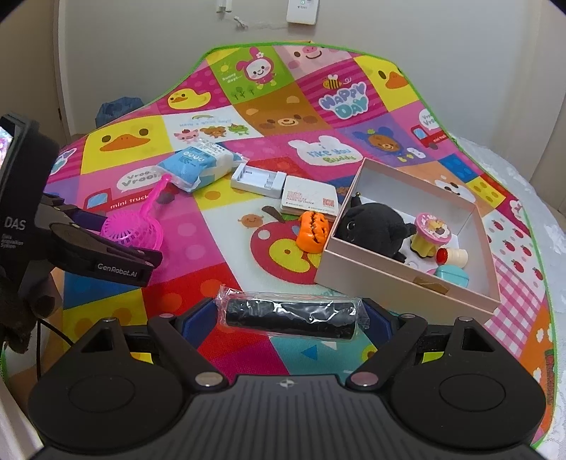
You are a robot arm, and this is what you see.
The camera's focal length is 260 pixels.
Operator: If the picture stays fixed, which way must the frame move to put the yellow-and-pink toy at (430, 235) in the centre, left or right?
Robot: right
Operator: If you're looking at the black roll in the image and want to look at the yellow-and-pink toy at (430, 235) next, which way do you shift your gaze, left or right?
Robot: right
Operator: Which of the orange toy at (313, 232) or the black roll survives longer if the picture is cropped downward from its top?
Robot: the black roll
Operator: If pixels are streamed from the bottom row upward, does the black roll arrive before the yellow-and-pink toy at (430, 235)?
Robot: yes
